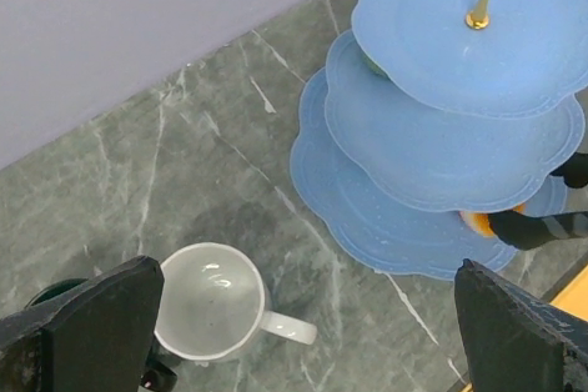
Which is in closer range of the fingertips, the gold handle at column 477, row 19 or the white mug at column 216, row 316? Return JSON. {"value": "gold handle"}
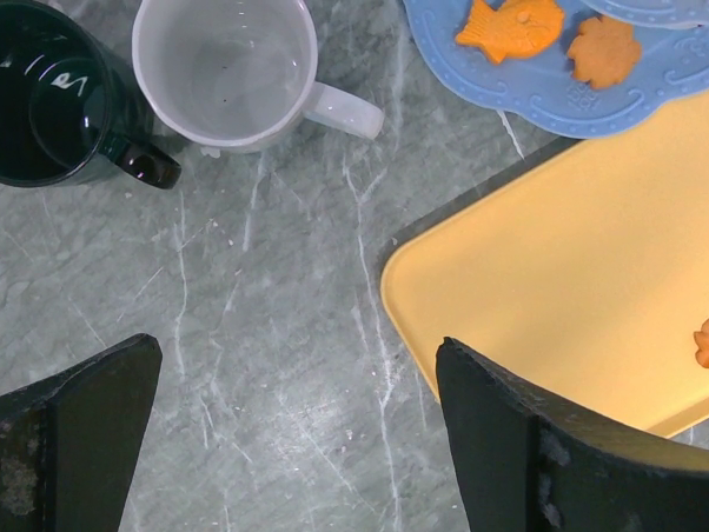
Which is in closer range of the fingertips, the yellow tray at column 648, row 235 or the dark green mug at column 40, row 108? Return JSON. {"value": "dark green mug"}
